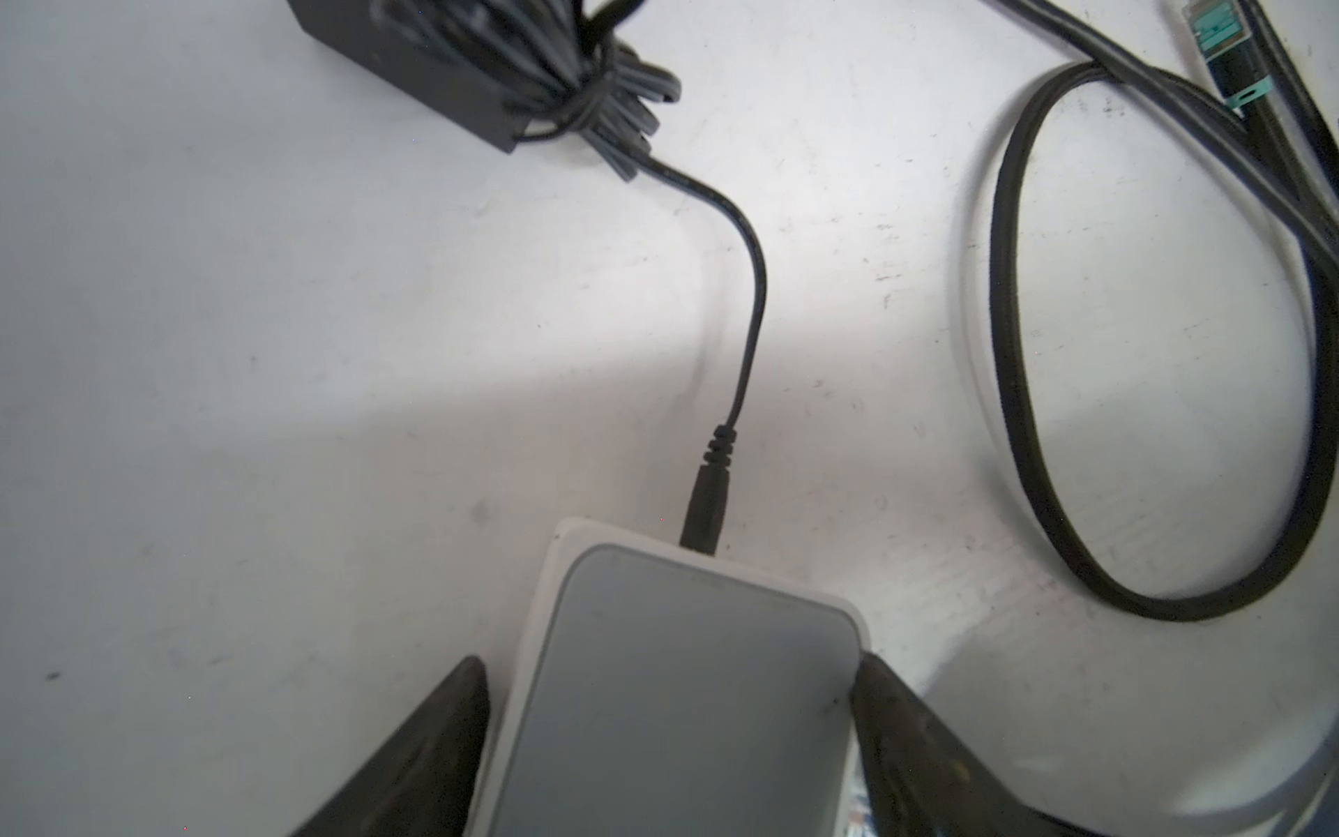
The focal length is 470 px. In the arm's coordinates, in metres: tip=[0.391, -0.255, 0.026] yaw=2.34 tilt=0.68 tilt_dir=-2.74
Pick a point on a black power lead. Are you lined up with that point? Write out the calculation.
Black power lead: pixel (546, 56)
Going straight down, the gripper lands at: (662, 680)
Gap right in the picture: about -0.028 m
Gap up in the picture: about 0.089 m
Picture right, in the arm's axes = (cos(yaw), sin(yaw)) = (cos(2.34), sin(2.34)) = (-0.696, 0.718)
Picture up, in the arm's axes = (-sin(yaw), cos(yaw)) = (-0.718, -0.696)
Move = gap right * picture right + gap up * picture up = -0.028 * (-0.696, 0.718) + 0.089 * (-0.718, -0.696) = (-0.044, -0.082) m
Goal = tip + move = (0.391, -0.255) + (-0.044, -0.082) = (0.347, -0.337) m
Length of the move = sqrt((-0.044)^2 + (-0.082)^2) = 0.093 m
Lined up (within 0.02 m)? 0.093 >= 0.02, so no
